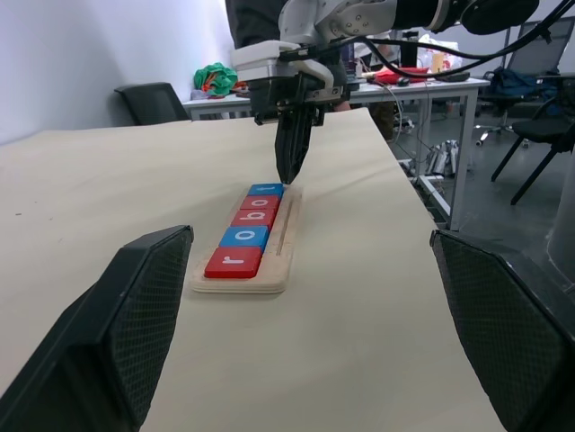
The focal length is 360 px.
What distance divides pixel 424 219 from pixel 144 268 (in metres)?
0.23

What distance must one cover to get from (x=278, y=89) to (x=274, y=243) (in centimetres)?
14.7

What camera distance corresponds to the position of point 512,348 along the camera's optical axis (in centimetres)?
6.6

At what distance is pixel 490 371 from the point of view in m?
0.07

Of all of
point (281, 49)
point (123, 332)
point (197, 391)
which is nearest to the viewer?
point (123, 332)

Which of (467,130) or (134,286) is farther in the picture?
(467,130)

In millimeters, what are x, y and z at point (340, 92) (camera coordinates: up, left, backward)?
(119, -51, -332)

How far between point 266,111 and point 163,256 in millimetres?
275

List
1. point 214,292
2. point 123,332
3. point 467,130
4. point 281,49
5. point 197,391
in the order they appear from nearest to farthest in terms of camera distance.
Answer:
point 123,332 → point 197,391 → point 214,292 → point 281,49 → point 467,130

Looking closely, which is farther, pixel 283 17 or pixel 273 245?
pixel 283 17

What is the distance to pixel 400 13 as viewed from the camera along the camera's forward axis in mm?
324

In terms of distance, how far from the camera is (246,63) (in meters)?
0.29

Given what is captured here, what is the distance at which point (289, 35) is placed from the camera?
0.32m

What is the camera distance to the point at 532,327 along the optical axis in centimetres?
6.1

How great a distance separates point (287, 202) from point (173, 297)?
0.700 ft

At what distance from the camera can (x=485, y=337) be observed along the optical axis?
2.92 inches

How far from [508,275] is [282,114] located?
0.910 ft

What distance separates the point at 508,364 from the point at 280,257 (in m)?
0.16

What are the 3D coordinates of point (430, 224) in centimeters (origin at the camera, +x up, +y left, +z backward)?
(-0.4, -10.4, -25.3)

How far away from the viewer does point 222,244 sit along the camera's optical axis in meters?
0.23

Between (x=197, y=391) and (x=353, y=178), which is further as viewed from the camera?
(x=353, y=178)

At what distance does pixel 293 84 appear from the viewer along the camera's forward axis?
0.30 metres

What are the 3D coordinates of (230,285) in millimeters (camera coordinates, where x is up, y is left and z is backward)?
(-38, 31, -198)
